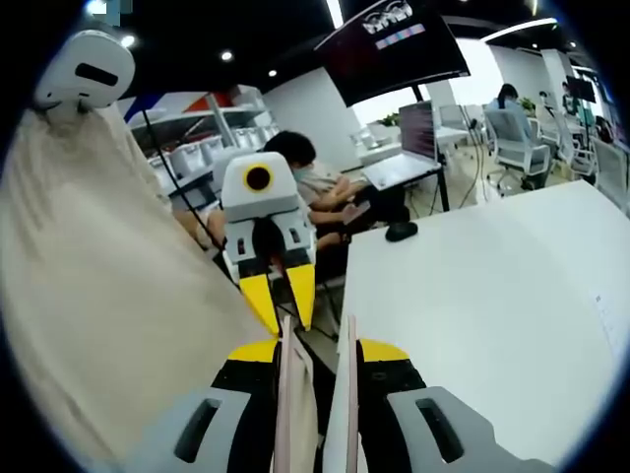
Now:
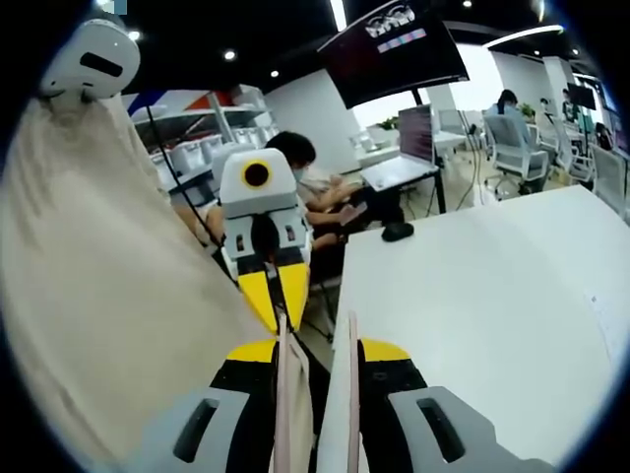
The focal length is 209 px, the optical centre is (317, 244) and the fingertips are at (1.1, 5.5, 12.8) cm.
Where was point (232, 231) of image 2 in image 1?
[233, 234]
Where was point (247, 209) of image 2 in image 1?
[249, 213]
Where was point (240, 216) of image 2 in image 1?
[242, 220]
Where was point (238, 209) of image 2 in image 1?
[240, 213]
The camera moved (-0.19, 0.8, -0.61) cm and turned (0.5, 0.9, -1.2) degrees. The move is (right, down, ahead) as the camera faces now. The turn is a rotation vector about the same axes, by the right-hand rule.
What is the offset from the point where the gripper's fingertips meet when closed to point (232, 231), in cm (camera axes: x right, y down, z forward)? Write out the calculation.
Match in image 1: (233, 234)
Lens distortion: small
Corrected for the turn = (233, 234) rotated by (-0.5, -0.9, 1.2) degrees = (229, 234)
Parallax in x = 229 - 232 = -3 px, too small to triangulate
Estimated depth ≈ 18.2 cm
Right of the camera ≈ -7.9 cm
Down from the camera ≈ -1.2 cm
From the fingertips = (right, down, depth) - fingertips = (-7.9, -1.2, 18.2) - (1.1, 5.5, 12.8) = (-9.0, -6.7, 5.4) cm
Would closing now pinch that exact spot? no
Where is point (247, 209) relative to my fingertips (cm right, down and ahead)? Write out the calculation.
Match in image 1: (249, 213)
Lens distortion: small
Corrected for the turn = (249, 213) rotated by (-0.5, -0.9, 1.2) degrees = (246, 213)
Parallax in y = 213 - 209 = 4 px, too small to triangulate
Estimated depth ≈ 18.6 cm
Right of the camera ≈ -6.6 cm
Down from the camera ≈ -3.3 cm
From the fingertips = (right, down, depth) - fingertips = (-6.6, -3.3, 18.6) - (1.1, 5.5, 12.8) = (-7.7, -8.8, 5.8) cm
Would closing now pinch that exact spot? no
